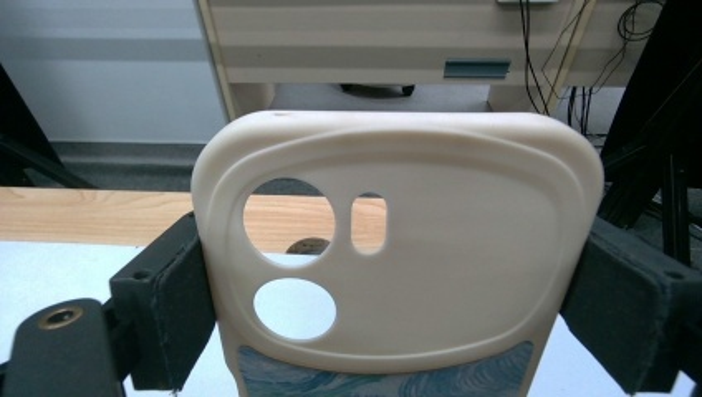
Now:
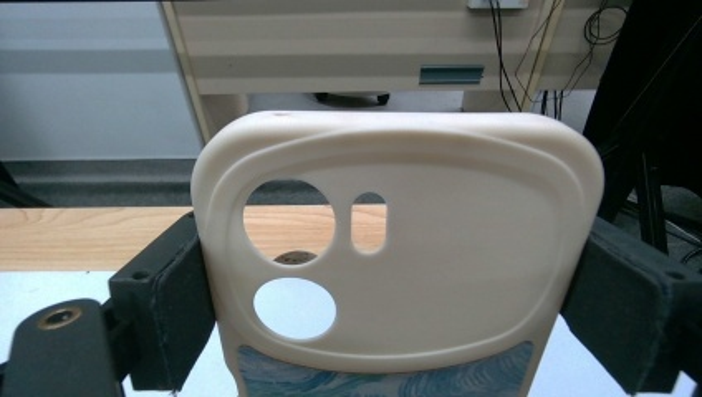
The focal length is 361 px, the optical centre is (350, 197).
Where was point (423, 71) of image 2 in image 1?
[447, 65]
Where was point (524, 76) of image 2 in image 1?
[551, 72]
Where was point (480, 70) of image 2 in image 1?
[507, 65]
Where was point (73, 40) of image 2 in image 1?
[114, 29]
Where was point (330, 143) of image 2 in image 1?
moved
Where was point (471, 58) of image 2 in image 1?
[497, 53]
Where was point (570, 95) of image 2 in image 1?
[599, 91]
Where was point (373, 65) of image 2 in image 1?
[398, 57]
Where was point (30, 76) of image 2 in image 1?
[76, 63]
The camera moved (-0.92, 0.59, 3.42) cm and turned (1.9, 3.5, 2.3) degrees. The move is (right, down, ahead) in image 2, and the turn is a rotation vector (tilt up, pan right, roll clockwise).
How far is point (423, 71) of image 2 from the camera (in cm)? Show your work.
In image 1: (447, 65)
Lens distortion: small
Corrected for the turn = (447, 65) rotated by (-1.9, -3.5, -2.3) degrees = (418, 77)
Disparity in y = 77 - 71 = 6 px, too small to triangulate
Depth by eye ≈ 122.7 cm
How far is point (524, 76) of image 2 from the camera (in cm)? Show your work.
In image 1: (551, 72)
Lens distortion: small
Corrected for the turn = (551, 72) rotated by (-1.9, -3.5, -2.3) degrees = (516, 82)
Disparity in x = 516 - 524 = -8 px, too small to triangulate
Depth by eye ≈ 123.0 cm
